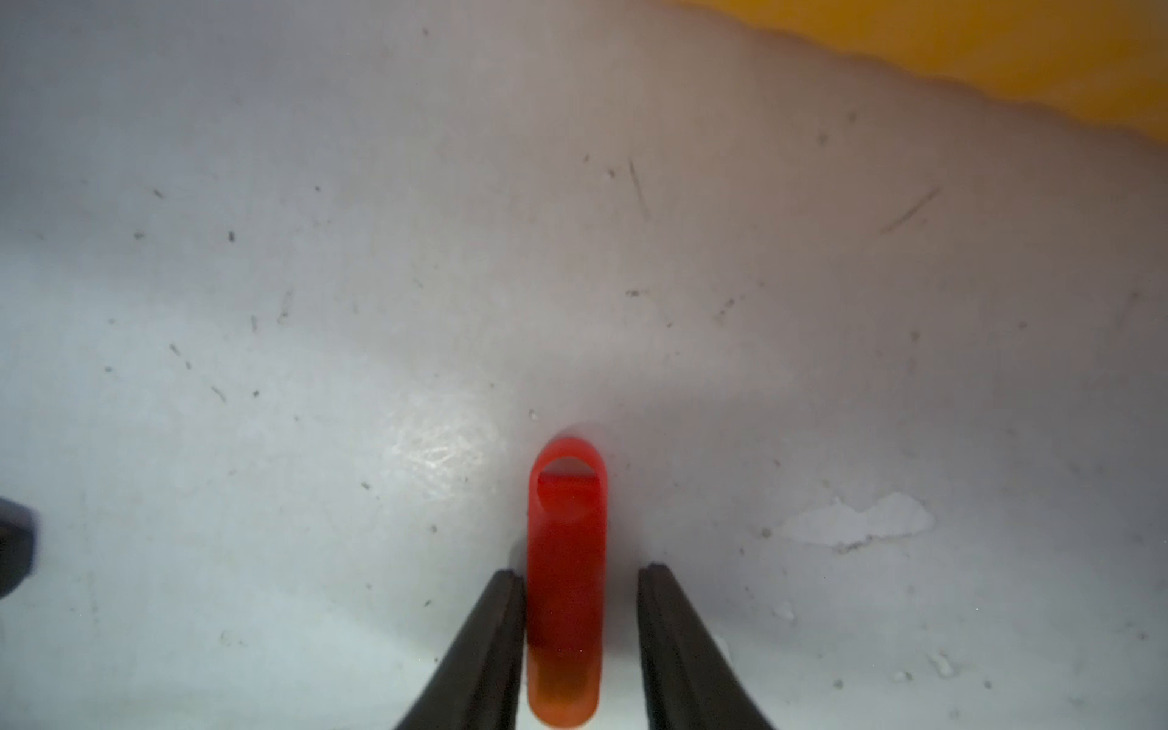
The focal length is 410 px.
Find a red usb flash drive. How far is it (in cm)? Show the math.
Location: (569, 477)
Opposite edges: (526, 581), (604, 583)
Size in the image = √((604 - 526)² + (583 - 581)²) = 78 px
Real size ≈ 1.6 cm
Depth = focal length × real size / size in the image = 410 × 1.6 / 78 = 8.4 cm
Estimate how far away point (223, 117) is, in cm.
8.4
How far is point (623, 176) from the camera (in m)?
0.083
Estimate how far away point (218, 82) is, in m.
0.083
